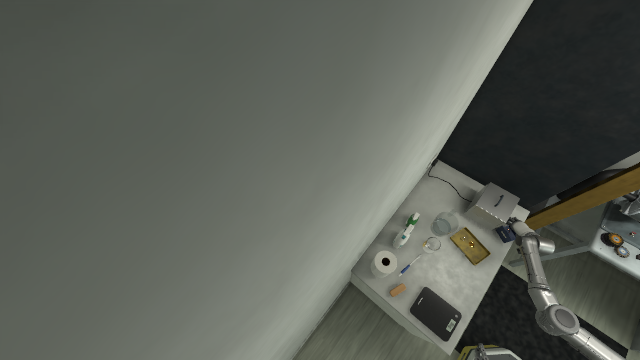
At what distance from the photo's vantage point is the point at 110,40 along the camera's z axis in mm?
70

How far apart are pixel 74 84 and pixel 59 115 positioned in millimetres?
10

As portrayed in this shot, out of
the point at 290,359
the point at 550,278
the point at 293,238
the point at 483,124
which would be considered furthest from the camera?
the point at 550,278

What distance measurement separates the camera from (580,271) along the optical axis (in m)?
2.123

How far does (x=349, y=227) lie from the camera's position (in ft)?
1.875

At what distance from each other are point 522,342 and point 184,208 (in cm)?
276.7

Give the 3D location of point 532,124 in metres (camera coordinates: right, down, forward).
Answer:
(0.971, -0.254, 1.126)

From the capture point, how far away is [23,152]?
6.9 centimetres

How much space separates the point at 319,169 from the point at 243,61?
143 mm

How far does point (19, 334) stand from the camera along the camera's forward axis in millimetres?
99

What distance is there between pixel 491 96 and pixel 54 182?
57.30 inches

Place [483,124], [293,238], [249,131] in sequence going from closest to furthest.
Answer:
[249,131], [293,238], [483,124]

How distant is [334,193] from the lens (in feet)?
1.066

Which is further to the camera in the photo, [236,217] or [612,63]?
[612,63]

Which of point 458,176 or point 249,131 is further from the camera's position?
point 458,176

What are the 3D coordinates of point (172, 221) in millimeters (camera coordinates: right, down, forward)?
(-77, 22, 129)

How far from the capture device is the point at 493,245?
1440mm

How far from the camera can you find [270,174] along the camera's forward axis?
177 mm

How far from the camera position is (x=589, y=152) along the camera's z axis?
41.42 inches

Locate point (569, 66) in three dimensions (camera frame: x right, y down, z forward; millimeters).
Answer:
(903, -411, 892)

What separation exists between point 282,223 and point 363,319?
2.236 meters

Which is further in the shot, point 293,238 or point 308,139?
point 293,238

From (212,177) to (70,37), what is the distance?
7.8cm
